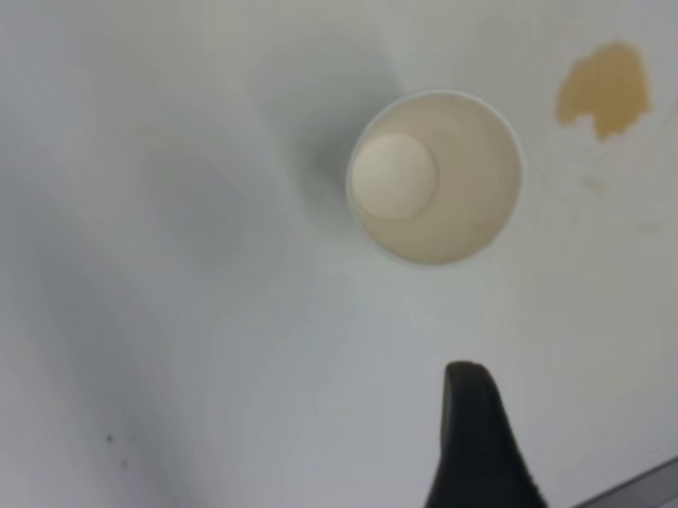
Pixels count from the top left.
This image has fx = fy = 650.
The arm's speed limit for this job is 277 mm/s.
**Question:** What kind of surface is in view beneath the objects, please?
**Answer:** A smooth, pale surface with some stains

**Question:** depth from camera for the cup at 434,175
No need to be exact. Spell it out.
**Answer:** four hundred forty-four millimetres

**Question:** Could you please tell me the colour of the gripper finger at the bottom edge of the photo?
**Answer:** Black

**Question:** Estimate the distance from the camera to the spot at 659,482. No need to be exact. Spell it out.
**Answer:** four hundred ninety-eight millimetres

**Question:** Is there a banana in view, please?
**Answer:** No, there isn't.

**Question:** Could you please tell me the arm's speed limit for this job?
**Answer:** The arm's speed limit is 277 mm/s.

